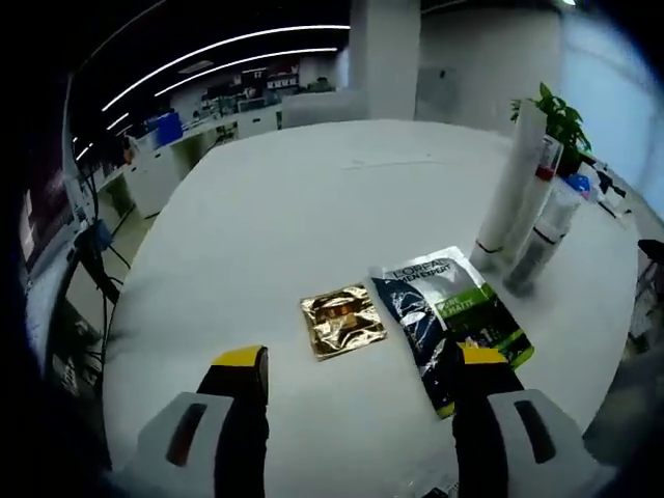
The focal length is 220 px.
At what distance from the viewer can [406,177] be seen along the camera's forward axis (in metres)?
0.395

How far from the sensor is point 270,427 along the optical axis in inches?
4.60

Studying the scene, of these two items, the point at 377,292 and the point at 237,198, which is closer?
the point at 377,292

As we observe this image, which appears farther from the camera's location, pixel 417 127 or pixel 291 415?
pixel 417 127

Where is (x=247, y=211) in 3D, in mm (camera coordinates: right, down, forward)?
(-171, -71, 323)

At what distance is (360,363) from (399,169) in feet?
1.276

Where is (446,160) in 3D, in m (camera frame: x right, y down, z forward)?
(0.242, -0.244, 0.491)

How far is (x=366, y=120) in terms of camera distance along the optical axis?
2.859ft

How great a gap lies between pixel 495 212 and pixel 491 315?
0.100 meters

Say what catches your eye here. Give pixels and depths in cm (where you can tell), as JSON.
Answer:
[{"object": "white table", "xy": [311, 197], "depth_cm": 34.3}, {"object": "gold foil sachet", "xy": [339, 320], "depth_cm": 18.8}, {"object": "potted plant", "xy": [558, 116]}, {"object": "tall white tube", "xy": [512, 185], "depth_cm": 14.8}]

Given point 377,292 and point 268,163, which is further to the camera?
point 268,163

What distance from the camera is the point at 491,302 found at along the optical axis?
7.36 inches

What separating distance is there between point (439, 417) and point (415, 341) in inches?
2.69

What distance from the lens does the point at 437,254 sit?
0.799 feet

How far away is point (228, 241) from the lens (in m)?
0.270

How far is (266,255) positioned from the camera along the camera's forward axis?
0.816 ft

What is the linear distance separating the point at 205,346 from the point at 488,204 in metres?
0.457

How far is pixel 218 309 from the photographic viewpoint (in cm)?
19.2
